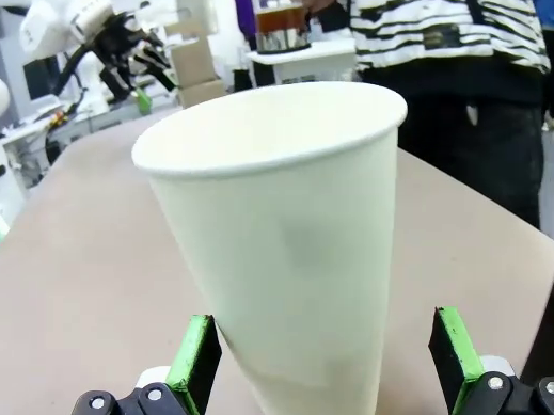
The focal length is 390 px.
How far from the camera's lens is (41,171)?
2285mm

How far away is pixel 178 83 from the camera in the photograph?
75.4 centimetres

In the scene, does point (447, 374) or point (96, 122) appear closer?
point (447, 374)

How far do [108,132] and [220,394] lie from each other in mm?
906

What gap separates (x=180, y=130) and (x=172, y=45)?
2.280 feet

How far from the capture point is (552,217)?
1764mm

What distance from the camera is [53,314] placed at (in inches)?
12.56

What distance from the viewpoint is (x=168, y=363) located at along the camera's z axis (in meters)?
0.25

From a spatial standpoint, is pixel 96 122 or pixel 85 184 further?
pixel 96 122

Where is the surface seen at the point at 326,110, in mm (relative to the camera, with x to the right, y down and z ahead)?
(17, -35, 137)

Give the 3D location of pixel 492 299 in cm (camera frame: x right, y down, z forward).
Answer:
(15.2, 6.5, 24.1)

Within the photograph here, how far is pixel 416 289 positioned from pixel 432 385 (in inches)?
3.41

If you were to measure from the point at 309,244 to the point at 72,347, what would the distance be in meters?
0.27

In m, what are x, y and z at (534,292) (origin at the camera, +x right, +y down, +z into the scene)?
(0.186, 0.061, 0.234)

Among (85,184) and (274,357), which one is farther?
(85,184)

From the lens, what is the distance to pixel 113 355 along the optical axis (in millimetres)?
262

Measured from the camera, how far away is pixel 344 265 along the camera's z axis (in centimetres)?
10.5

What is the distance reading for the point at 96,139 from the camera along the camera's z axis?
0.93m

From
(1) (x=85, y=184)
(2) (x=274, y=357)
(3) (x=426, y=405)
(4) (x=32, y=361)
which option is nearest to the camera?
(2) (x=274, y=357)

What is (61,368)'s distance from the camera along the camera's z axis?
0.839 feet

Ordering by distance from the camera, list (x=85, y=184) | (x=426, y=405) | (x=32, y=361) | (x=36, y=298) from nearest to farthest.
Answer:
(x=426, y=405), (x=32, y=361), (x=36, y=298), (x=85, y=184)

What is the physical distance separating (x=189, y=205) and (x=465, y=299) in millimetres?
228

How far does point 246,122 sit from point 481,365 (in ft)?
0.38
